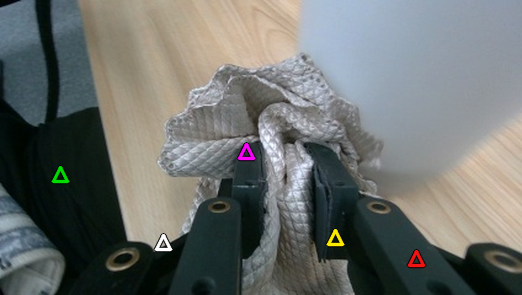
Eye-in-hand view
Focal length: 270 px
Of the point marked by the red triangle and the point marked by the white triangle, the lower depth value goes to the point marked by the red triangle.
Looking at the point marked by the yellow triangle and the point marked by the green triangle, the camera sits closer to the point marked by the yellow triangle.
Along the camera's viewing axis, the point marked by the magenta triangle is 9.5 cm out.
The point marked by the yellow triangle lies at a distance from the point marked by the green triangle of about 23.3 cm.
